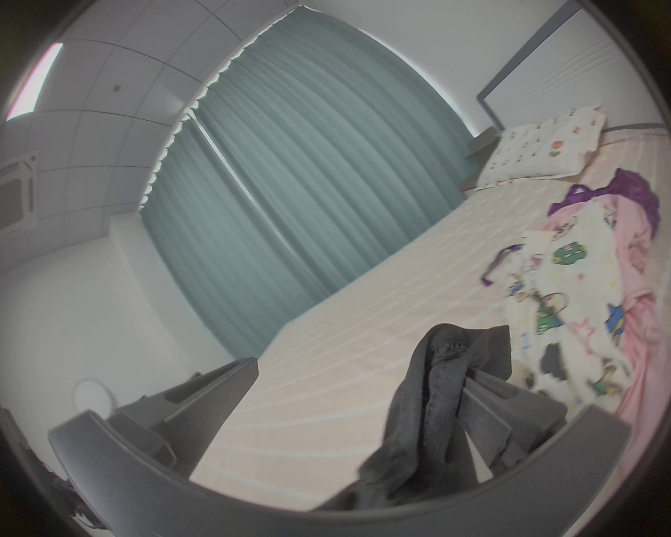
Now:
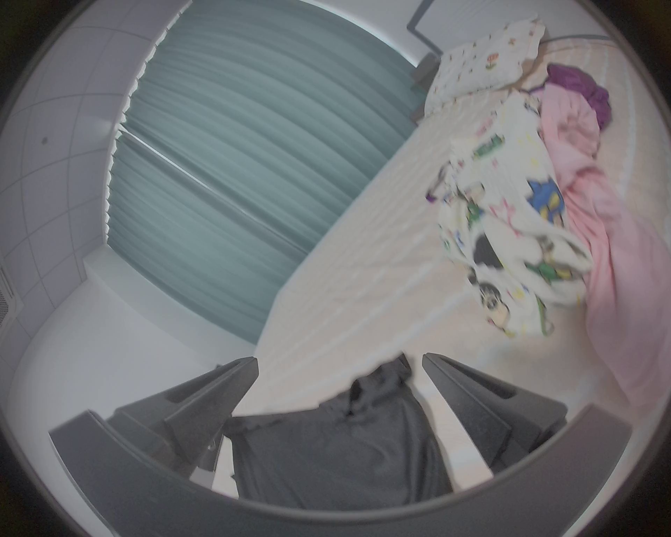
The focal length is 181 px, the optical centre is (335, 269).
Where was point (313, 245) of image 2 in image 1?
[336, 289]
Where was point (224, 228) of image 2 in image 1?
[254, 244]
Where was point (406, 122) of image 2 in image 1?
[454, 191]
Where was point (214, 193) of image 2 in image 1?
[256, 208]
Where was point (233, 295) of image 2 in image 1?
[240, 310]
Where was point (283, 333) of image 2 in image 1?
[286, 373]
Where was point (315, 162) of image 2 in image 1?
[360, 209]
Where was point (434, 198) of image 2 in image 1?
[490, 283]
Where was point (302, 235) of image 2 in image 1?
[327, 274]
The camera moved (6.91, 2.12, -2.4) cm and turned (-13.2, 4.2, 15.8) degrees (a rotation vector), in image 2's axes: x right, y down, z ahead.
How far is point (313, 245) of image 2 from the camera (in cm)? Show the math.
Same point in image 1: (336, 289)
Lens distortion: small
With the camera's turn undone = (336, 289) rotated by (13.2, -4.2, -15.8) degrees = (322, 248)
Shift in x = 322 - 313 = 9 px, too small to triangulate
Estimated depth ~ 154.1 cm
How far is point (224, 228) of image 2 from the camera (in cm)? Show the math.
Same point in image 1: (254, 244)
Lens distortion: too large to triangulate
Estimated depth ~ 143.2 cm
